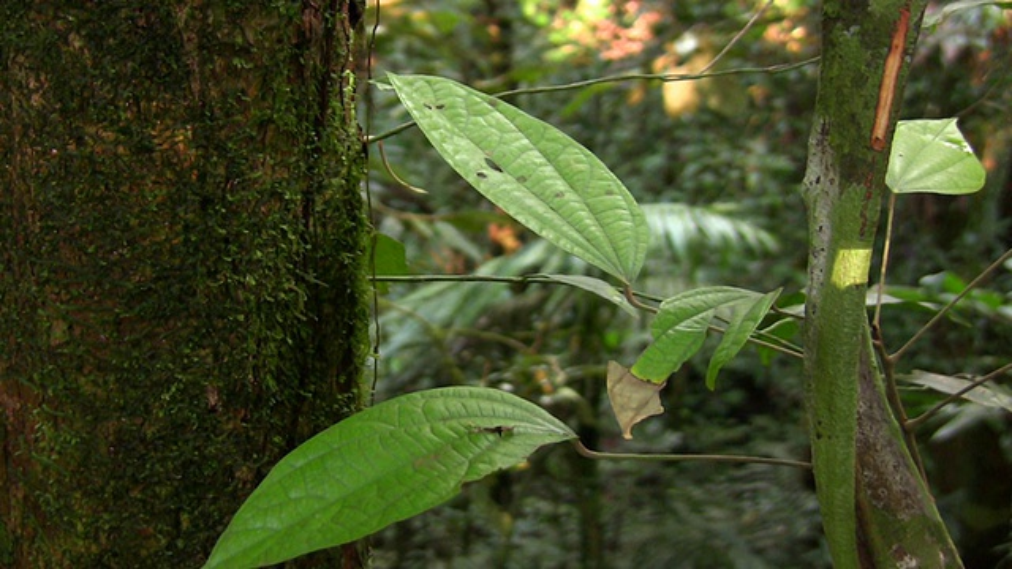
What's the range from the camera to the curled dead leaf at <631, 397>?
Approx. 54.4 centimeters.
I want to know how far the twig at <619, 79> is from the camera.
Approx. 65.4 centimeters.
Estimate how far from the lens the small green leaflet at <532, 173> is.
Approx. 56.4 centimeters.
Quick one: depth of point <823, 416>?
Approx. 53.9 centimeters.
